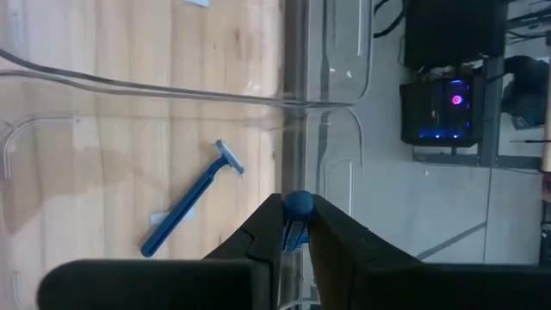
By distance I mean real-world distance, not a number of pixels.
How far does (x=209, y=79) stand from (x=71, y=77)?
10.8 cm

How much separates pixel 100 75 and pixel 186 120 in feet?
0.241

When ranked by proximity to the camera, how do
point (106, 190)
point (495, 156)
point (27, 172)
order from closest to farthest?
1. point (27, 172)
2. point (106, 190)
3. point (495, 156)

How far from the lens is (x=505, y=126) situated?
7.541 feet

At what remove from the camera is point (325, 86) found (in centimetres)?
28.4

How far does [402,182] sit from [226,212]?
7.543 feet

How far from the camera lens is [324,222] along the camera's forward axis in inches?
3.13

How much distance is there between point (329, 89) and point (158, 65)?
160mm

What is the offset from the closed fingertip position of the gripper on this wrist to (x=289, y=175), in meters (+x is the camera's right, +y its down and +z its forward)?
(0.008, 0.002, 0.206)

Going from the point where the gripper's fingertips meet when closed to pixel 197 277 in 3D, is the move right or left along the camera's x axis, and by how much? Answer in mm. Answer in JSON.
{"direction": "left", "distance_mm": 20}

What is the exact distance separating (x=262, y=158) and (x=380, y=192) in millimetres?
1979

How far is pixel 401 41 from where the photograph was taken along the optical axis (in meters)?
2.159

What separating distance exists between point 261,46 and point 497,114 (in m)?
2.293

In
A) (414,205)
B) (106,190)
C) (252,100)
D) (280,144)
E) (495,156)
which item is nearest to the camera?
(106,190)

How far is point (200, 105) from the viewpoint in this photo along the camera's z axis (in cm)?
25.9

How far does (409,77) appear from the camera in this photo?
2266 millimetres

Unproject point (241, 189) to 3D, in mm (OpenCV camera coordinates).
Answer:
(-33, 34, 294)

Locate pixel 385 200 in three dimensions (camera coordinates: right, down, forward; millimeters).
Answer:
(860, 332, 2128)

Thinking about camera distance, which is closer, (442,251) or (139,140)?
(139,140)

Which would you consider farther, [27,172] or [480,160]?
[480,160]

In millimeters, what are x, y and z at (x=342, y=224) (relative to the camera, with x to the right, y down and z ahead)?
(19, 19, 77)

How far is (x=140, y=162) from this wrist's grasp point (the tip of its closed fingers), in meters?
0.170

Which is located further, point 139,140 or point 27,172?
point 139,140

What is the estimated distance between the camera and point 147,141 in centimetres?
23.1

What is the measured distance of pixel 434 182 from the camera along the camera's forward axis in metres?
2.668

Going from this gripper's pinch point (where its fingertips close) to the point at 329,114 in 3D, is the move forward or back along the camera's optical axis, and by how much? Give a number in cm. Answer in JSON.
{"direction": "forward", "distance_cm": 14.6}

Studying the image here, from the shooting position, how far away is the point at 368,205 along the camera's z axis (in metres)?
1.987
